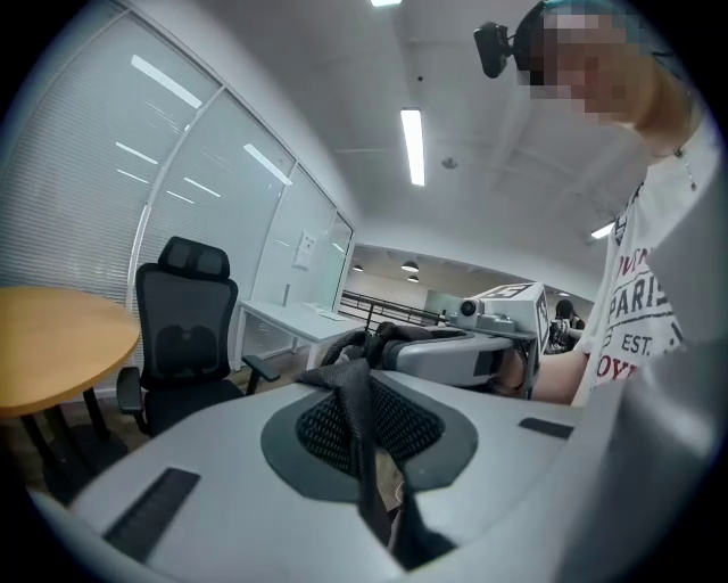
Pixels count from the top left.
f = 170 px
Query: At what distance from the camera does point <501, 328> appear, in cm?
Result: 13.9
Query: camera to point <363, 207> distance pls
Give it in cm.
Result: 362.7
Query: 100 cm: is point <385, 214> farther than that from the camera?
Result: Yes
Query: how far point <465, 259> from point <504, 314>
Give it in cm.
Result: 339.5
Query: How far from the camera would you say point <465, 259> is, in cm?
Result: 296.3
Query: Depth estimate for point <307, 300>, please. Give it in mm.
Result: 2559
